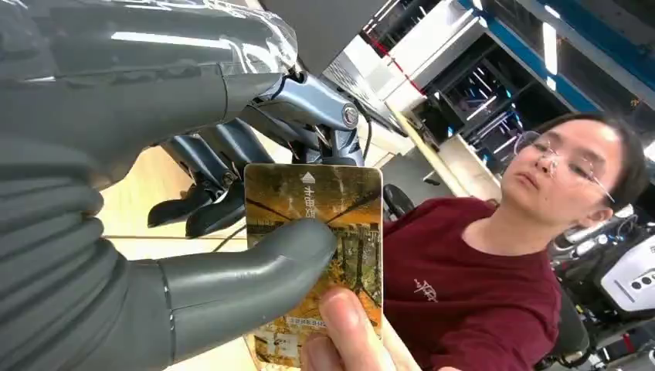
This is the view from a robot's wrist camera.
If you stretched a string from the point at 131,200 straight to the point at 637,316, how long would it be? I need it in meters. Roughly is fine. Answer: around 1.86 meters
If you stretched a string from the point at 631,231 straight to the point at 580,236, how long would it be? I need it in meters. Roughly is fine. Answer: around 0.19 meters
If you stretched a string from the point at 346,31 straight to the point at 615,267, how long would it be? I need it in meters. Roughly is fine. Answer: around 1.67 meters
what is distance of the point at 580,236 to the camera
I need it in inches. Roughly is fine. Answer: around 60 inches
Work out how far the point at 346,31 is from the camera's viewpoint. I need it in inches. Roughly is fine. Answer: around 14 inches
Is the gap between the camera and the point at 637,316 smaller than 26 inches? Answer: nope
